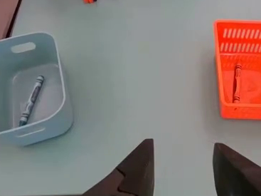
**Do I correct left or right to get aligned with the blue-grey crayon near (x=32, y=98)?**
Horizontally, the blue-grey crayon near (x=32, y=98) is offset from the gripper to the left.

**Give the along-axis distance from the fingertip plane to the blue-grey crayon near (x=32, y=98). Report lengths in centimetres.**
Along where the gripper points, the separation between its tips and the blue-grey crayon near (x=32, y=98) is 23cm.

